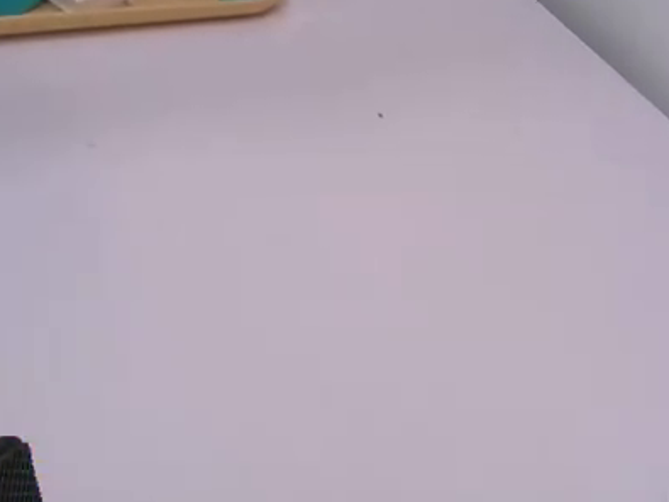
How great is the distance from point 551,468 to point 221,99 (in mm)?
258

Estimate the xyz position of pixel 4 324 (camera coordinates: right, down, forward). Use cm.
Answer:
(-13.0, 2.9, 26.5)

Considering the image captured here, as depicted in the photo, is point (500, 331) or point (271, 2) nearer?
point (500, 331)

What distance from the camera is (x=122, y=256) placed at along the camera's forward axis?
29.4cm

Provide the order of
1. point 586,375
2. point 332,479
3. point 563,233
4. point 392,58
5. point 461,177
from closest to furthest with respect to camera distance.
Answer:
1. point 332,479
2. point 586,375
3. point 563,233
4. point 461,177
5. point 392,58

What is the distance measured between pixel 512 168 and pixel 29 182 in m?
0.25

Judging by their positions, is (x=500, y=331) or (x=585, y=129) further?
(x=585, y=129)

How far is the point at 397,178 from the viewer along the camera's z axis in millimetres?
346

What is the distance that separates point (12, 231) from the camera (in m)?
0.30

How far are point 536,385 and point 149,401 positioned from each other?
0.15 meters

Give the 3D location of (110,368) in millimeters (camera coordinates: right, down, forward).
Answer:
(-85, 45, 256)

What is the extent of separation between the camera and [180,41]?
1.363 feet

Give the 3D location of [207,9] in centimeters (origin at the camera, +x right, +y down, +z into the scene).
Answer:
(-8.3, -15.7, 42.9)

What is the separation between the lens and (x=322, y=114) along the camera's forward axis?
377 millimetres

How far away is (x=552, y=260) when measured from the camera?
0.32 meters

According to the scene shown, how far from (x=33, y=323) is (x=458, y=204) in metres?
0.20

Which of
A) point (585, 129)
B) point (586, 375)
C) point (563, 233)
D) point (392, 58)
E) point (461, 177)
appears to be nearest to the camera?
point (586, 375)

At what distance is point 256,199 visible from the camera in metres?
0.33

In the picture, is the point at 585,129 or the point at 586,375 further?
the point at 585,129

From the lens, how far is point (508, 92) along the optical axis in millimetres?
413

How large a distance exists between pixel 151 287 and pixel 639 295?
0.22 m

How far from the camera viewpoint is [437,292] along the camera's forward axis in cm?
29.6

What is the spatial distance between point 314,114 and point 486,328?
0.16 meters
